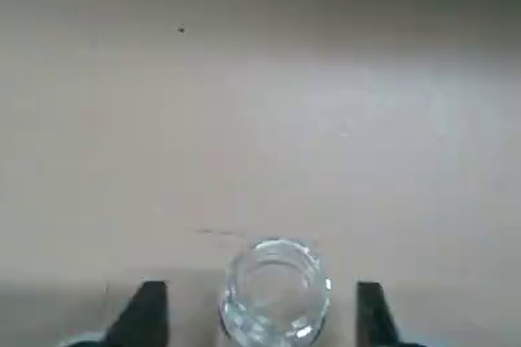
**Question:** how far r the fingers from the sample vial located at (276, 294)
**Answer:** About 9 mm from the sample vial located at (276, 294).

